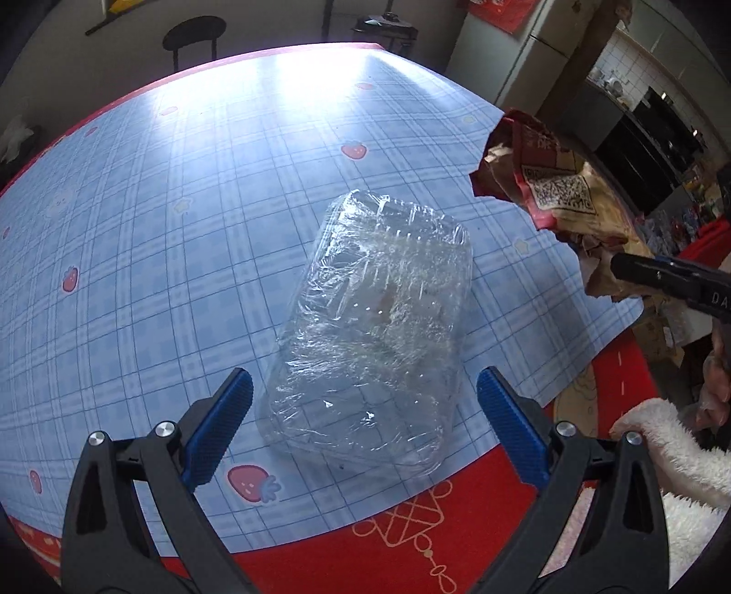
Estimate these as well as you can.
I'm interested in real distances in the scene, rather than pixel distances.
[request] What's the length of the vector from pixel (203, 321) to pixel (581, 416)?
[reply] 304 mm
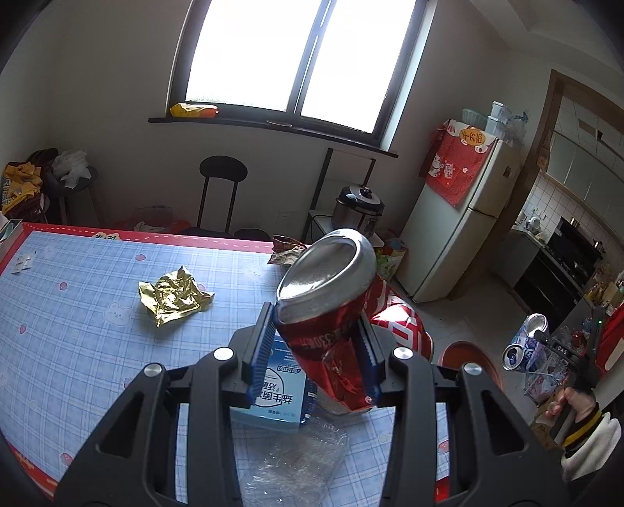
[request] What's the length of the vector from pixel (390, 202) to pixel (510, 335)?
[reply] 1888 mm
